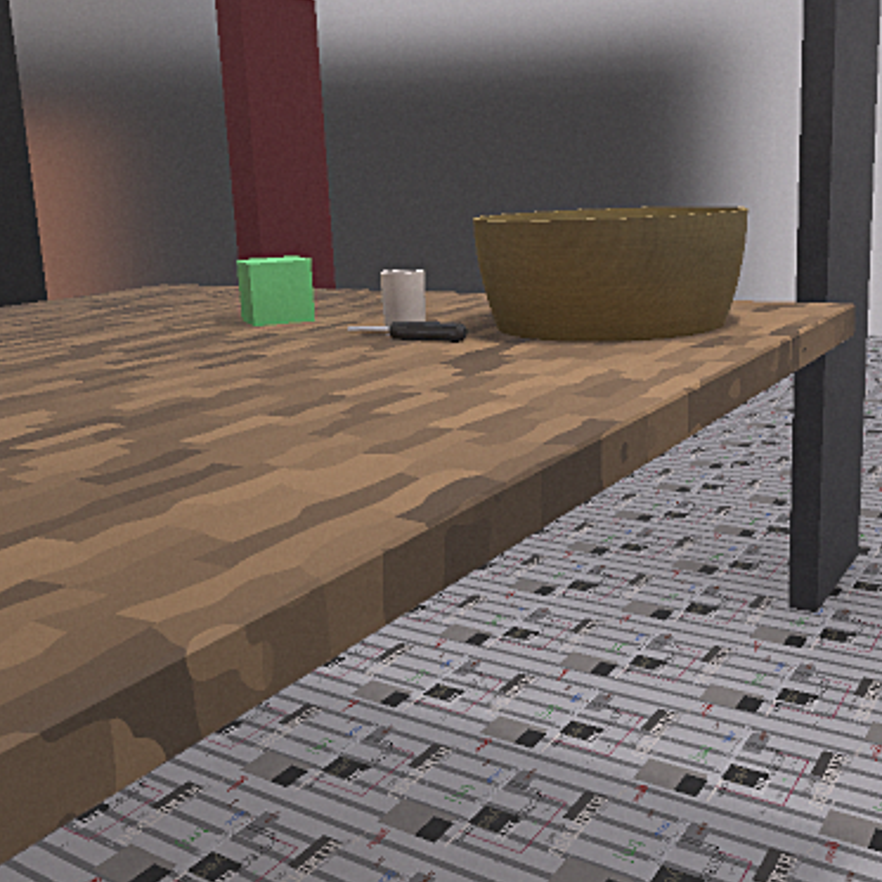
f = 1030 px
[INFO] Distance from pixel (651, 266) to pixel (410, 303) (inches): 7.9
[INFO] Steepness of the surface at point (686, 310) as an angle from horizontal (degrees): 74
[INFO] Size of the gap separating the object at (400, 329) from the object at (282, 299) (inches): 4.9
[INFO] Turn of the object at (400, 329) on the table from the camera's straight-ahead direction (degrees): 60
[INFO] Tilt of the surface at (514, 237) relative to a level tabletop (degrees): 87
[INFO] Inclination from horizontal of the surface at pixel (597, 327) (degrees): 72
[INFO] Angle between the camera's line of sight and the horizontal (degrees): 14
